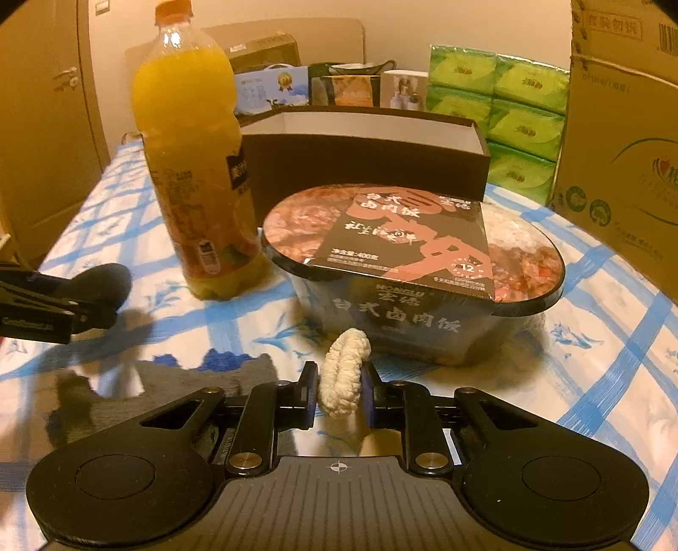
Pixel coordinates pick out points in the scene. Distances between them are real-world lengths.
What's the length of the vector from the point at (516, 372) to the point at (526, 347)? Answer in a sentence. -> In the real scene, the point at (516, 372) and the point at (526, 347) are separated by 2.9 cm, point to point.
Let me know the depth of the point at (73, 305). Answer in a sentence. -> Looking through the camera, the point at (73, 305) is about 16.3 cm away.
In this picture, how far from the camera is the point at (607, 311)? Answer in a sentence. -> Relative to the camera, the point at (607, 311) sits at a depth of 24.4 cm.
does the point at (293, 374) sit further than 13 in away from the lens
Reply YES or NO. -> NO
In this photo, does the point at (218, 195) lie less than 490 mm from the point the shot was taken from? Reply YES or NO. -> YES
